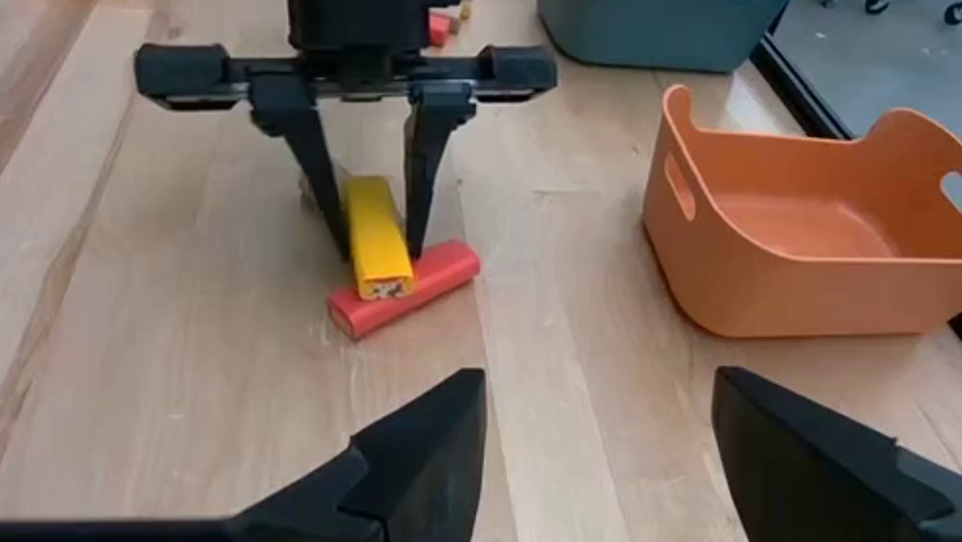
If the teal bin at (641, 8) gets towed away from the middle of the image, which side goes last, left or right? Left.
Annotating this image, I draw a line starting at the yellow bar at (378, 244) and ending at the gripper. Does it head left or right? Right.
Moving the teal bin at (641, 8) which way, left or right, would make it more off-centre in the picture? Right.
